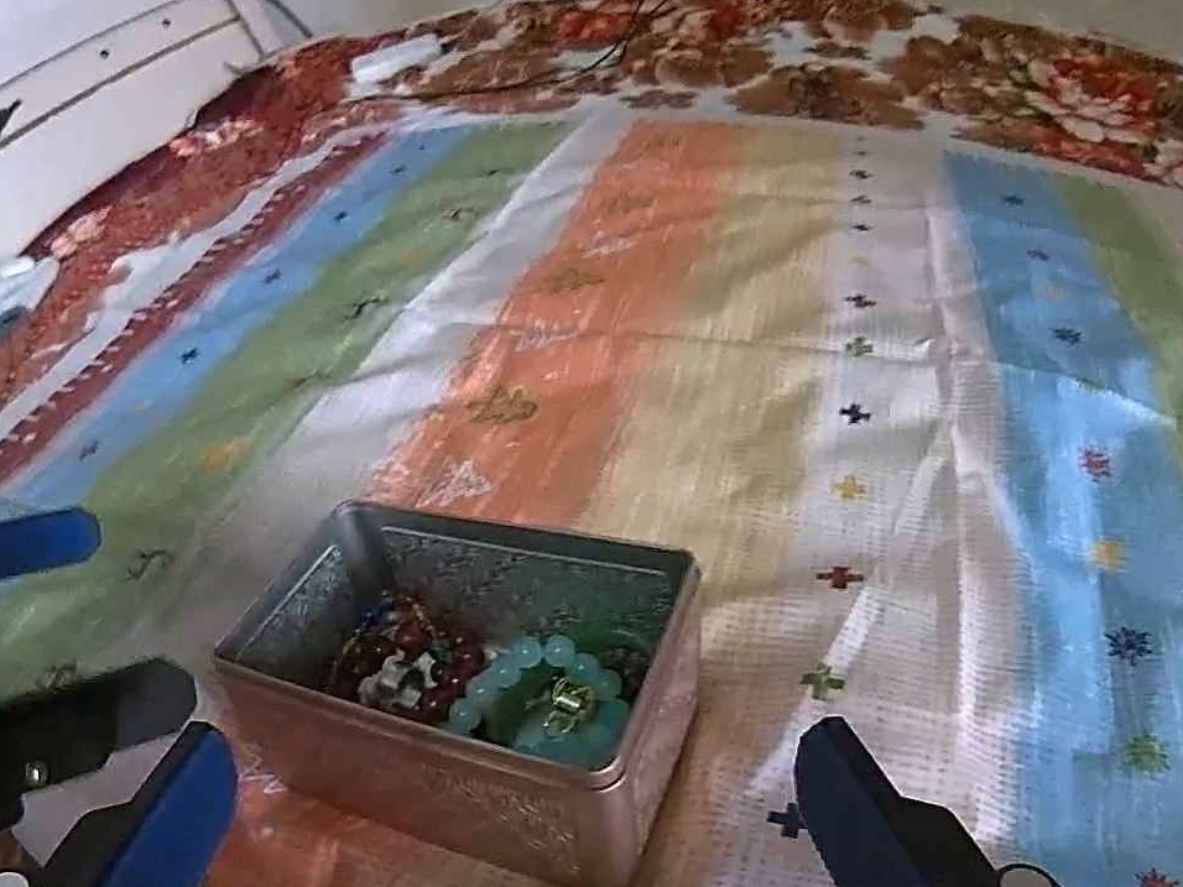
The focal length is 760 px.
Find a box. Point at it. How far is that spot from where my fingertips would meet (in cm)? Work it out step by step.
Where the fingertips would meet: at (534, 744), depth ≈ 12.9 cm
Box: at (568, 827), depth ≈ 19.7 cm
Ahead = object depth - fingertip depth = 19.7 - 12.9 = 6.8 cm
Right of the fingertips ≈ 1.0 cm
Down from the fingertips ≈ 4.3 cm
Distance = sqrt(ahead^2 + right^2 + down^2) = sqrt(6.8^2 + 1.0^2 + 4.3^2) = 8.1 cm
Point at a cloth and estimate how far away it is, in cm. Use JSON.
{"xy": [1111, 480], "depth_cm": 31.0}
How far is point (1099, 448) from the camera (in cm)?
32.4
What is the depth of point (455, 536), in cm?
27.8
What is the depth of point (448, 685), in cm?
28.8
